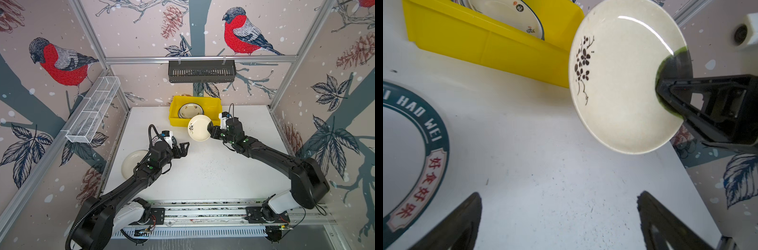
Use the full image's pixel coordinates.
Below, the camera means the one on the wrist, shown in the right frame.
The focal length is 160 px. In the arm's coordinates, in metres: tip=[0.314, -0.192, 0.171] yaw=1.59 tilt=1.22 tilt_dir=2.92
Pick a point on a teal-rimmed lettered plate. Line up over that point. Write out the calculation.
Teal-rimmed lettered plate: at (435, 127)
Spot straight below the gripper: (487, 225)
Offset right in the image ≈ -0.092 m
Offset up in the image ≈ 0.092 m
Image right, in the arm's axes = (cos(yaw), sin(yaw)) = (cos(1.59), sin(1.59)) = (-0.019, 1.000)
Image up, in the arm's axes = (-sin(yaw), cos(yaw)) = (-1.000, -0.019)
Move = offset right * image right + offset up * image up = -0.092 * (-0.019, 1.000) + 0.092 * (-1.000, -0.019) = (-0.090, -0.094) m
Target = tip + move = (0.314, -0.192) + (-0.090, -0.094) = (0.224, -0.286) m
Length of the move = sqrt((-0.090)^2 + (-0.094)^2) = 0.130 m
Lined up before moving (within 0.02 m)? 0.130 >= 0.02, so no
